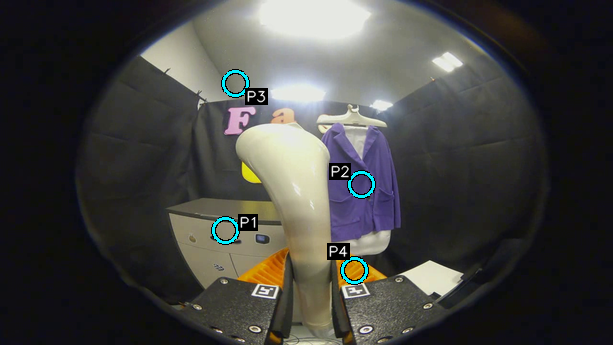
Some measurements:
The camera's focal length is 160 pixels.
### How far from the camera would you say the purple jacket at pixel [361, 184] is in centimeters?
67

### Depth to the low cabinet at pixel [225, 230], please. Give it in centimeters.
44

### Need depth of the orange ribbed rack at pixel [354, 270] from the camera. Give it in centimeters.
9

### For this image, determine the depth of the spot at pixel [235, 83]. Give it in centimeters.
208

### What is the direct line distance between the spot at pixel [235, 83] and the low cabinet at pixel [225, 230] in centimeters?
289

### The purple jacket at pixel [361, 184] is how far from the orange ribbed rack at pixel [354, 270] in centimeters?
61

